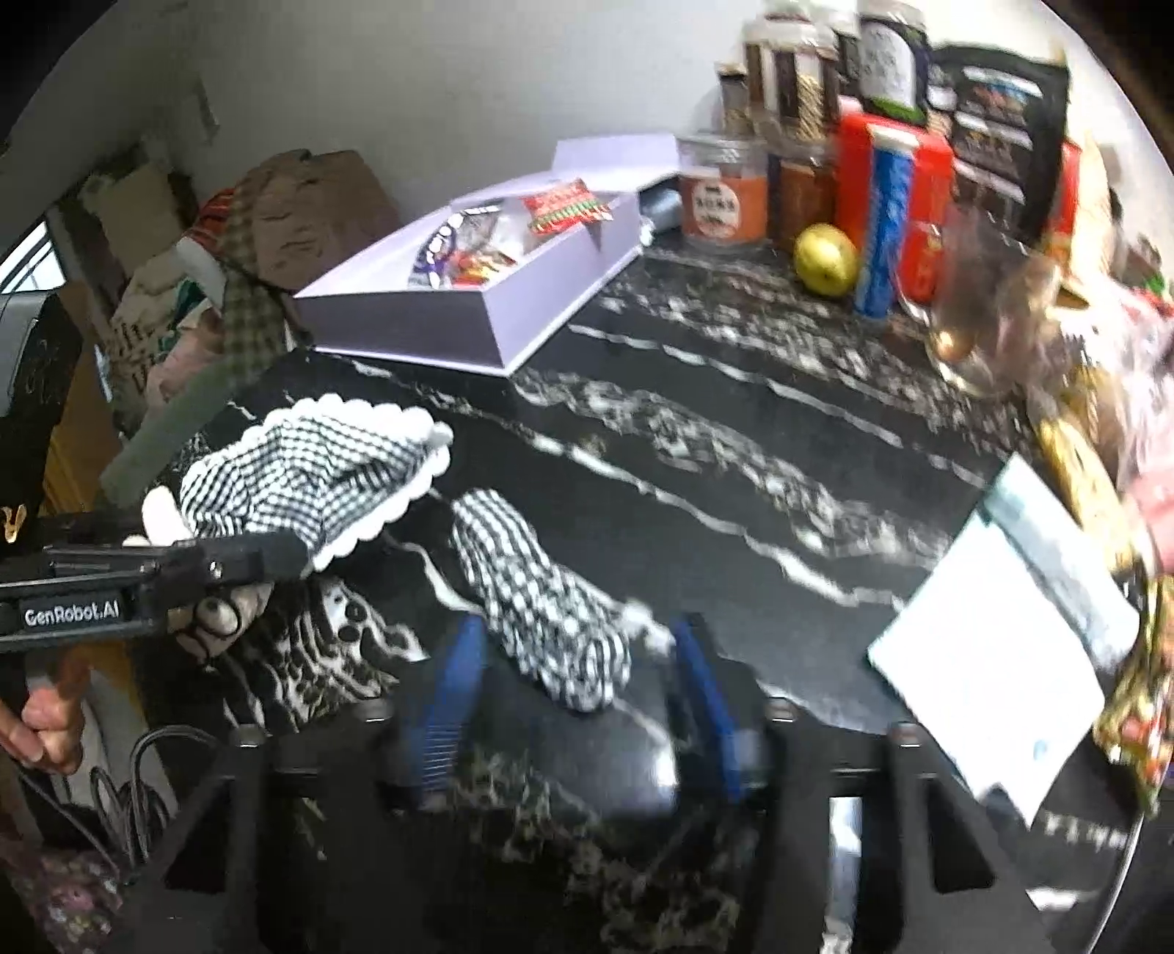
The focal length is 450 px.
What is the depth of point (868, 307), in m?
0.25
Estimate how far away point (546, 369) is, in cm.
25.9
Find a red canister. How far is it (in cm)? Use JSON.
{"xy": [919, 263], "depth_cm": 24.3}
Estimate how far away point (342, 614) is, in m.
0.17
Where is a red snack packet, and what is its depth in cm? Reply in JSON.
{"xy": [572, 203], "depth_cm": 29.1}
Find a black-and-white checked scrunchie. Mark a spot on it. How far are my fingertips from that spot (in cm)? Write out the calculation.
Where the fingertips would meet: at (584, 626), depth ≈ 12.9 cm
Black-and-white checked scrunchie: at (569, 641), depth ≈ 13.2 cm
Ahead = object depth - fingertip depth = 13.2 - 12.9 = 0.3 cm
Right of the fingertips ≈ -0.5 cm
Down from the fingertips ≈ 0.5 cm
Total distance = sqrt(ahead^2 + right^2 + down^2) = sqrt(0.3^2 + (-0.5)^2 + 0.5^2) = 0.8 cm
